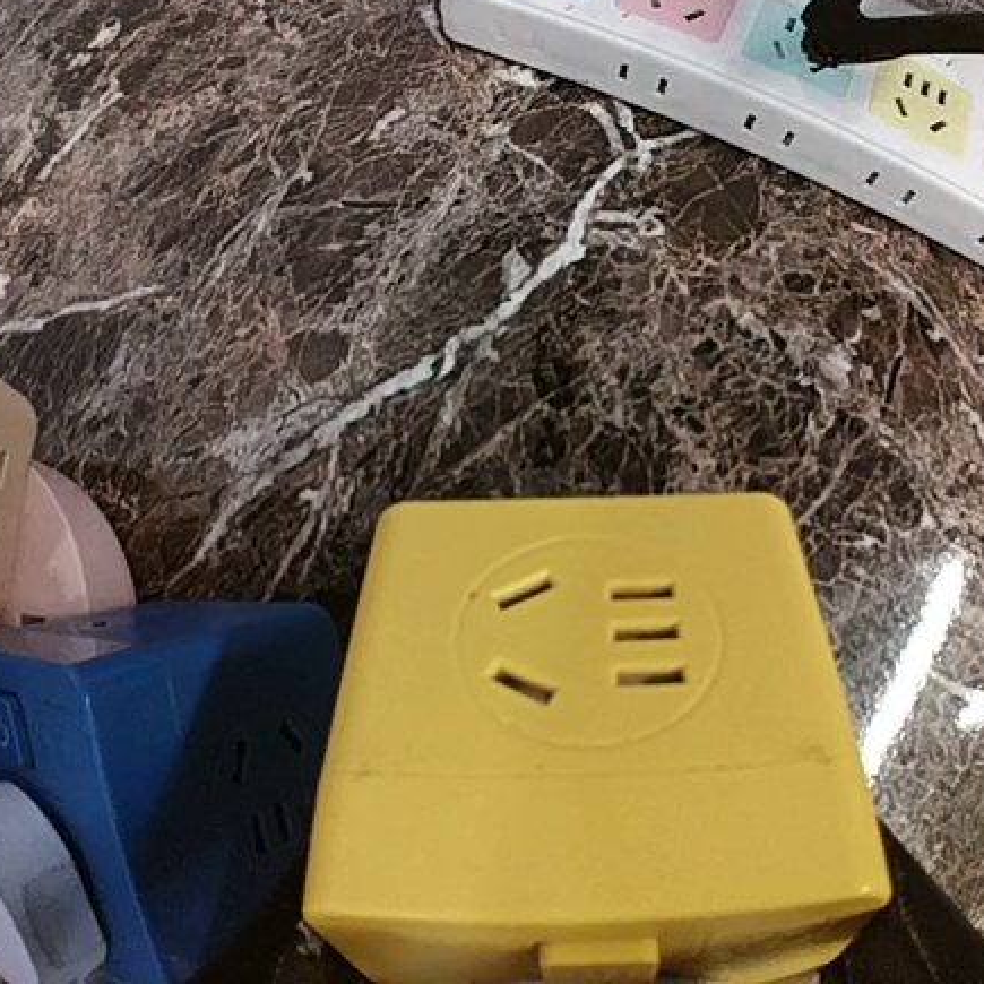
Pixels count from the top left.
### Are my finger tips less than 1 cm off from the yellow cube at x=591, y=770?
No.

